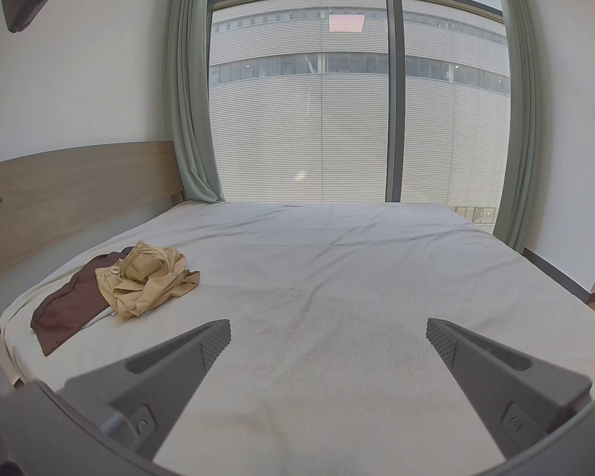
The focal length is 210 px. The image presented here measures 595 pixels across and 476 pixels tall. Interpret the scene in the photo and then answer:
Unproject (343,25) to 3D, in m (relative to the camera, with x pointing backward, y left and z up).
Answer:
(-1.029, -0.278, 1.492)

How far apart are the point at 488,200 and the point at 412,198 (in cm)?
67.8

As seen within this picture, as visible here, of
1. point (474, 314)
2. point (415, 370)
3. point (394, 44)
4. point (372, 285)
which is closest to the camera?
point (415, 370)

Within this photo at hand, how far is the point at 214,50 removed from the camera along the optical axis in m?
1.212

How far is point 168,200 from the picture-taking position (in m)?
1.458

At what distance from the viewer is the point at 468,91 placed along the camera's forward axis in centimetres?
95.9

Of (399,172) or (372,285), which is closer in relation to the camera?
(372,285)

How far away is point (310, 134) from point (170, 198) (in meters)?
1.154

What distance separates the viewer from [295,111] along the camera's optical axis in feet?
4.419

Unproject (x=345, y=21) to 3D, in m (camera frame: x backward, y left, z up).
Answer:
(-1.013, -0.288, 1.525)

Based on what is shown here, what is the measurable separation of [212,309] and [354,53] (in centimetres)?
168.2

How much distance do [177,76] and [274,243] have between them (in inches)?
55.80

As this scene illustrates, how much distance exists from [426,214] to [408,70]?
0.973m

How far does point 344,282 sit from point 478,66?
1.764 m

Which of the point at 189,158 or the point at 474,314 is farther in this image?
the point at 189,158

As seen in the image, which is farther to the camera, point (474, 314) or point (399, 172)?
point (399, 172)

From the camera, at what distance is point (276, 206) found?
135.8 cm

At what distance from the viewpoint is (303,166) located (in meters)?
1.494

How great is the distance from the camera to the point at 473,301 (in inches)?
16.57

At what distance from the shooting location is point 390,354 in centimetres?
35.0

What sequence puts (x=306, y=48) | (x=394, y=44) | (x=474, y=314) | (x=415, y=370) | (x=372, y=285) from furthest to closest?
(x=306, y=48), (x=394, y=44), (x=372, y=285), (x=474, y=314), (x=415, y=370)

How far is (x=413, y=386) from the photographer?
0.923 feet

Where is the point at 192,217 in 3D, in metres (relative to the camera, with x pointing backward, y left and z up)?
(-1.207, 0.629, 0.113)
